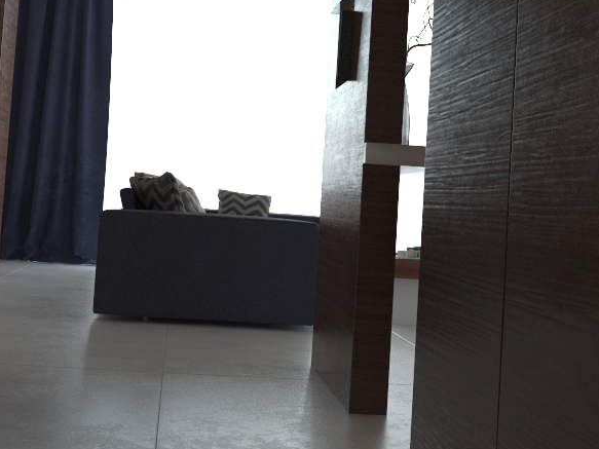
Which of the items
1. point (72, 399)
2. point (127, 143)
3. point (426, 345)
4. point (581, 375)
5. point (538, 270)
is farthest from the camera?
point (127, 143)

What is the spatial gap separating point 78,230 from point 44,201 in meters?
0.36

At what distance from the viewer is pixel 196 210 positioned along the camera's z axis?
449 cm

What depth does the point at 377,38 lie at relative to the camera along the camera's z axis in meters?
2.58

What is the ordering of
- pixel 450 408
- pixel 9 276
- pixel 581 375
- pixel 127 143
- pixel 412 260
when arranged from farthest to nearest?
pixel 127 143 → pixel 9 276 → pixel 412 260 → pixel 450 408 → pixel 581 375

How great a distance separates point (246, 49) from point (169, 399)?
5.26 meters

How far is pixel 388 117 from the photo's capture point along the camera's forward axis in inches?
102

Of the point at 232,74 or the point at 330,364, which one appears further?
the point at 232,74

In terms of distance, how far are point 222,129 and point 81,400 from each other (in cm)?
515

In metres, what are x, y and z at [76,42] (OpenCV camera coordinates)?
(-1.82, -1.48, 7.25)

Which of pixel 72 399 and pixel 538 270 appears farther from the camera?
pixel 72 399

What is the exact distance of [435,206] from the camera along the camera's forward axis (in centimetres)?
184

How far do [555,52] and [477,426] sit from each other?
2.07 feet

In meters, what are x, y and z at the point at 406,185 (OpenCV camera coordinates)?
(0.89, -0.33, 7.64)

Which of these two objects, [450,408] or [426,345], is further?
[426,345]

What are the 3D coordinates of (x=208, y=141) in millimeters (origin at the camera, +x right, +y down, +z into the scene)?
(-758, -691, 7469)

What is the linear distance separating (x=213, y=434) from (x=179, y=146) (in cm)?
533

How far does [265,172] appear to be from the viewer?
7.52 m

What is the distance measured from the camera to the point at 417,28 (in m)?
7.58

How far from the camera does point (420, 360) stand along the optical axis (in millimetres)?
1896

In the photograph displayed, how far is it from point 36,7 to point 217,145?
184cm

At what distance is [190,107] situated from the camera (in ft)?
24.3

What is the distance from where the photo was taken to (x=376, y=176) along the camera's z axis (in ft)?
8.50
